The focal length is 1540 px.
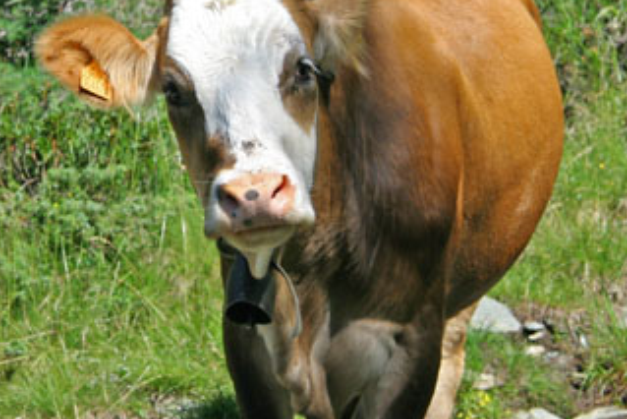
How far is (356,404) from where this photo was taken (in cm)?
495

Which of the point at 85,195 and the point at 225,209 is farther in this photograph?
the point at 85,195

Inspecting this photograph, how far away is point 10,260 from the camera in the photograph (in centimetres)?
764

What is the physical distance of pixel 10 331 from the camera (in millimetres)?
7312

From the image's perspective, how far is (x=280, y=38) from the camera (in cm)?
409

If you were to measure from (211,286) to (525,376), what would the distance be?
161 centimetres

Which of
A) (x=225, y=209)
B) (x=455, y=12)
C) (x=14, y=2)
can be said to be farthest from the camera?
(x=14, y=2)

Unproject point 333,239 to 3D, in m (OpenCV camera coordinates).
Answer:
(0.06, 0.08, 4.42)

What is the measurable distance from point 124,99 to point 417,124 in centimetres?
88

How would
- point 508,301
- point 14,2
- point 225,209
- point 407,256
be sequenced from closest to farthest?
point 225,209 → point 407,256 → point 508,301 → point 14,2

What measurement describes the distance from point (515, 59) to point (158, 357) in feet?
7.27

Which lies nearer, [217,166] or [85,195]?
[217,166]

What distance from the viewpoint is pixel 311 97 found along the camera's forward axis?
4.21 meters

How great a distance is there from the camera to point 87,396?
6.80 meters

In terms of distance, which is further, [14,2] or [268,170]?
[14,2]

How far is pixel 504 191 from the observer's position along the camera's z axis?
5646 mm

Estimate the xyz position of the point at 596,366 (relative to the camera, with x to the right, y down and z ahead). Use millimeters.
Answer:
(1327, 737, 7126)

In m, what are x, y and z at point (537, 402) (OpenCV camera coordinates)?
(1.03, 0.88, 6.98)

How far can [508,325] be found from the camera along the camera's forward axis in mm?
7404

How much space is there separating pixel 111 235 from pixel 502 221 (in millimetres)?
2684

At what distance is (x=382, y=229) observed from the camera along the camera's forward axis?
4501 mm

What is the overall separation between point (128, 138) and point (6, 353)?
1.56 m

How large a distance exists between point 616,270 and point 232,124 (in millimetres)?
4115
